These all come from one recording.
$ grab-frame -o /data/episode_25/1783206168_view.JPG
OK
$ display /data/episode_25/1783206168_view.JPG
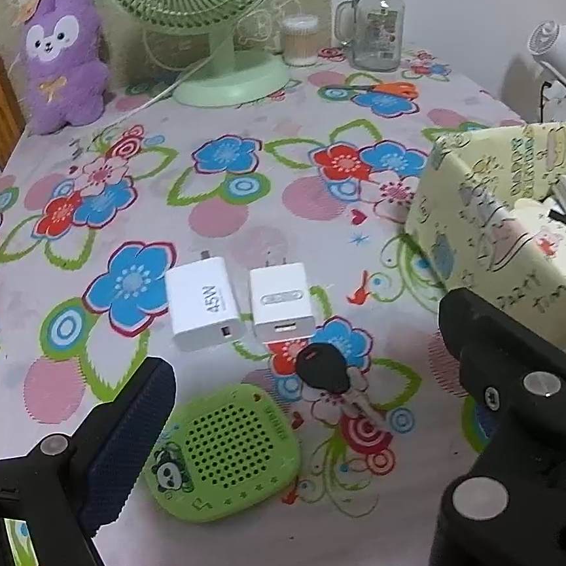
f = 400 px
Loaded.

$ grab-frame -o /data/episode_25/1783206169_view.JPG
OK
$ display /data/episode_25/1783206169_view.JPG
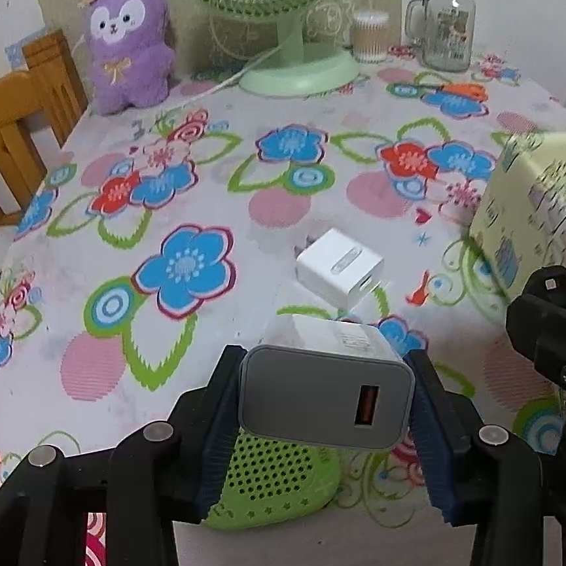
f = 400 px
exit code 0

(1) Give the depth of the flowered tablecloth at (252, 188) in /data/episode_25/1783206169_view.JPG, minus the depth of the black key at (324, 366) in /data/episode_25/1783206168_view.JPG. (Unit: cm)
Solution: 11.8 cm
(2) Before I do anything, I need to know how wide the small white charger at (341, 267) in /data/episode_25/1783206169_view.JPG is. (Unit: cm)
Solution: 5.0 cm
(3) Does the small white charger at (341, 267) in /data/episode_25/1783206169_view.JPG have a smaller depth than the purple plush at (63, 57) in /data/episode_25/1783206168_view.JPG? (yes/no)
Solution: yes
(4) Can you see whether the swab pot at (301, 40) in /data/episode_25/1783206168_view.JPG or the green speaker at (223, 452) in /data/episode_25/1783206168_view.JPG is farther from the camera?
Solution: the swab pot
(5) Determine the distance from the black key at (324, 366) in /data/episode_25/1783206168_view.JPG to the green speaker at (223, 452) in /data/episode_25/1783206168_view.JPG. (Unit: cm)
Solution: 8.4 cm
